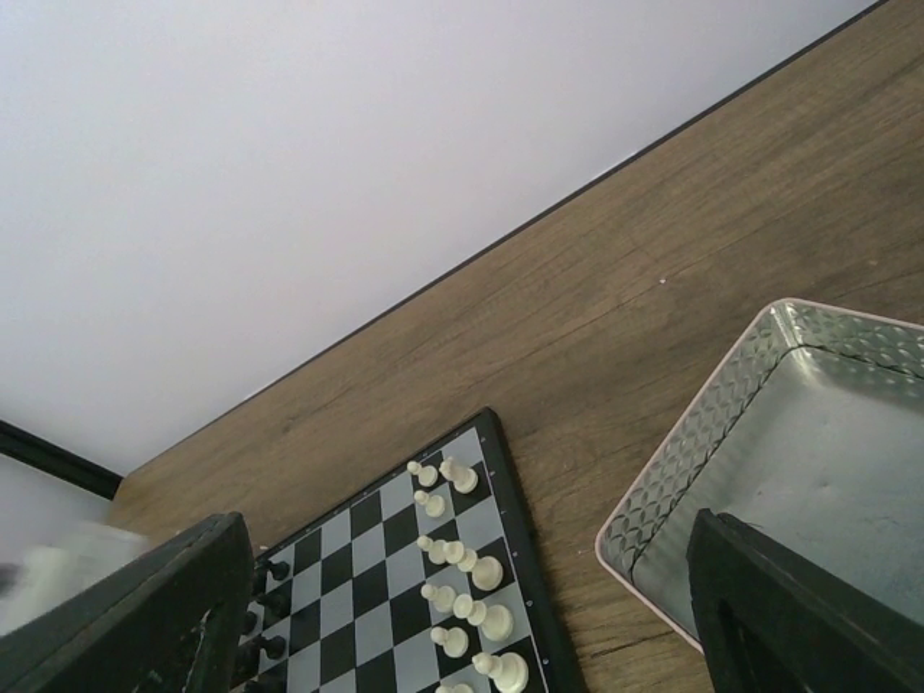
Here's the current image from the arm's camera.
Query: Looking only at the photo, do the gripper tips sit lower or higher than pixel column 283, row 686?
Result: The gripper tips are higher in the photo.
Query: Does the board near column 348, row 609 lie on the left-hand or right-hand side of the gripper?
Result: Left, no doubt.
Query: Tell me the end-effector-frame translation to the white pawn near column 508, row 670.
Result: The gripper should go 2.3 cm right, 20.8 cm down and 12.3 cm forward.
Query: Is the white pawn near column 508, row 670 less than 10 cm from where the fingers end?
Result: No.
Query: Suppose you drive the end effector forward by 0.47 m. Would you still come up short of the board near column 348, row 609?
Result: No.
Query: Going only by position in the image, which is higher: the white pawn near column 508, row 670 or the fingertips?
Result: In the image, the fingertips appear higher than the white pawn near column 508, row 670.
